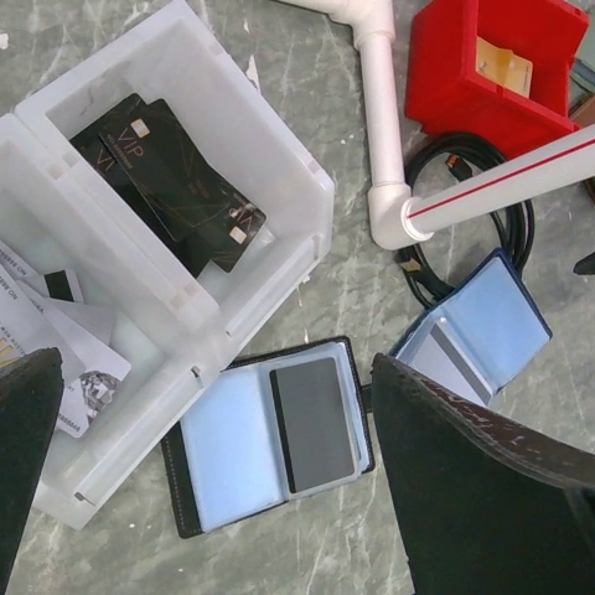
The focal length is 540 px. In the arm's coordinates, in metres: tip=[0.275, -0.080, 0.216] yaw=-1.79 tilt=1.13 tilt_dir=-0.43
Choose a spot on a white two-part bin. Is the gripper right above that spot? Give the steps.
White two-part bin: at (13, 189)
Where the gripper would land: (97, 384)
Offset right in the image: about -0.057 m
Offset up in the image: about 0.108 m
Image right, in the arm's axes = (cos(yaw), sin(yaw)) = (cos(-1.79), sin(-1.79)) = (-0.217, -0.976)
Image up, in the arm's axes = (-sin(yaw), cos(yaw)) = (0.976, -0.217)
Move = offset right * image right + offset up * image up = -0.057 * (-0.217, -0.976) + 0.108 * (0.976, -0.217) = (0.118, 0.032) m
Target = tip + move = (0.275, -0.080) + (0.118, 0.032) = (0.393, -0.048) m
Distance to move = sqrt(0.118^2 + 0.032^2) = 0.122 m
Lined up (within 0.02 m)? 0.122 >= 0.02, so no
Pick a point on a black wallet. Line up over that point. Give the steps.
Black wallet: at (269, 443)
Where the gripper would land: (97, 384)
Offset right in the image: about 0.118 m
Offset up in the image: about -0.036 m
Image right, in the arm's axes = (cos(yaw), sin(yaw)) = (cos(-1.79), sin(-1.79)) = (-0.217, -0.976)
Image up, in the arm's axes = (-sin(yaw), cos(yaw)) = (0.976, -0.217)
Move = offset right * image right + offset up * image up = 0.118 * (-0.217, -0.976) + (-0.036) * (0.976, -0.217) = (-0.061, -0.107) m
Target = tip + move = (0.275, -0.080) + (-0.061, -0.107) = (0.214, -0.187) m
Distance to move = sqrt((-0.061)^2 + (-0.107)^2) = 0.123 m
Lined up before moving (within 0.02 m)? 0.123 >= 0.02, so no
